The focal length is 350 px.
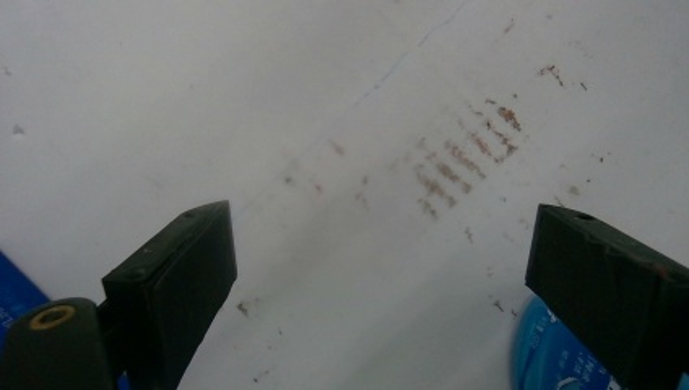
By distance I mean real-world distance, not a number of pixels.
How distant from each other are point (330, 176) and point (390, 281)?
2.67 inches

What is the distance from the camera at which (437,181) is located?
0.637 feet

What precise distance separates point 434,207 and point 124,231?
0.173 metres

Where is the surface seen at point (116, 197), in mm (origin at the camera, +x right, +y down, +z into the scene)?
(-127, 1, 195)

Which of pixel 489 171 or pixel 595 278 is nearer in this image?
pixel 595 278

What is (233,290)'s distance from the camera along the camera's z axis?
0.649 feet

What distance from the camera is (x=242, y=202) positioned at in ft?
0.639

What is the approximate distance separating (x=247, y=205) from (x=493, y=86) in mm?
149

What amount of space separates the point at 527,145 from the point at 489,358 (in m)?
0.122

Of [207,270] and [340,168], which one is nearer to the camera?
[207,270]

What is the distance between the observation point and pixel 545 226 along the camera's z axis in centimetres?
9.0

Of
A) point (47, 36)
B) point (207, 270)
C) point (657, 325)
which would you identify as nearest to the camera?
point (657, 325)

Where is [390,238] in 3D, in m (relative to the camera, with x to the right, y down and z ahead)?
(0.025, 0.024, 0.196)

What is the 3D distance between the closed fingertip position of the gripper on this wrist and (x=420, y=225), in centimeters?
8.9

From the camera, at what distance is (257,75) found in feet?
0.626

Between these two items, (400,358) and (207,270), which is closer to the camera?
(207,270)

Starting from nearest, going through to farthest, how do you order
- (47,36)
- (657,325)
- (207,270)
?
1. (657,325)
2. (207,270)
3. (47,36)

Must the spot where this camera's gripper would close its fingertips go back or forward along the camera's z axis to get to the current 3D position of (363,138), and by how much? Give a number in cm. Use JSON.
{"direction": "forward", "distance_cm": 7.9}

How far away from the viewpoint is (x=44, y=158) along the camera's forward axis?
0.194 meters

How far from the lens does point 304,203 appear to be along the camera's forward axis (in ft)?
0.639

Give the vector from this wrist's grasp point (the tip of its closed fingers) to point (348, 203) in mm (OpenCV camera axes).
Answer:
(-8, -3, 81)

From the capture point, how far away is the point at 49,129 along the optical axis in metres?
0.193

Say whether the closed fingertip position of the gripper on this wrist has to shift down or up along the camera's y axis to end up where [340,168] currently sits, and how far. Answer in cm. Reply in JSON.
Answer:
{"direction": "up", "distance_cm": 2.2}

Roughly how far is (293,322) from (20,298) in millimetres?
143

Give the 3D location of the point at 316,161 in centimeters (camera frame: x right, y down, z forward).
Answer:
(-1.6, -1.8, 19.3)

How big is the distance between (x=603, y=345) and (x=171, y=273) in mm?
88

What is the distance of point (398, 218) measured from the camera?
195 millimetres
